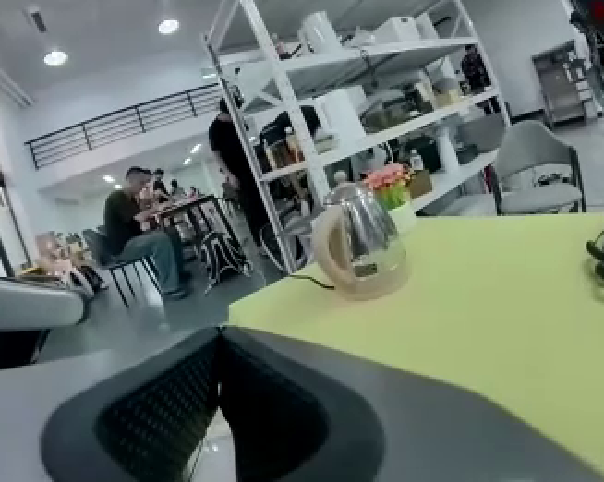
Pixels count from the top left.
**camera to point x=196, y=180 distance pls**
approximately 264.7 inches

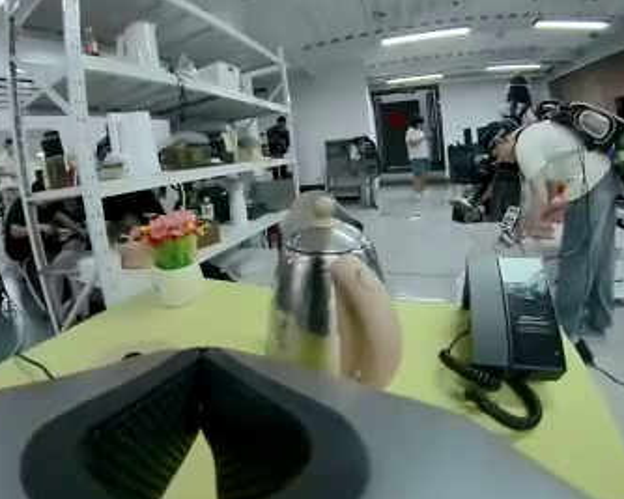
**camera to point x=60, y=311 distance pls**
approximately 39.9 inches

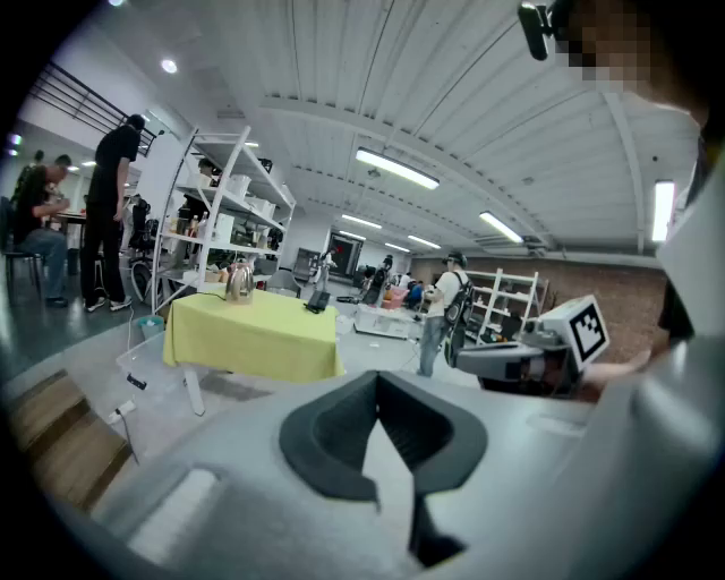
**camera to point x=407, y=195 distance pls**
approximately 134.2 inches

